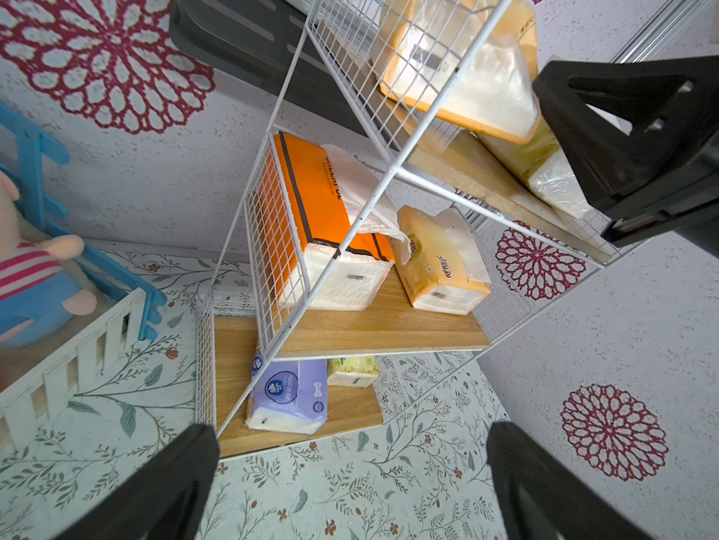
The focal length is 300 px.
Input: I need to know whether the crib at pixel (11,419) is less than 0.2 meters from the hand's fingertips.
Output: no
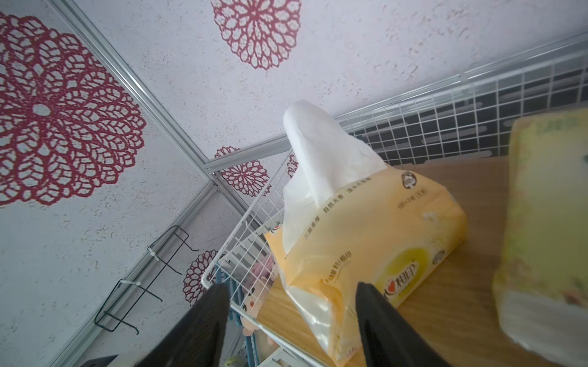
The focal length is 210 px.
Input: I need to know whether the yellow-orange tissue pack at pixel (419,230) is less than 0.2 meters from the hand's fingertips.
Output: yes
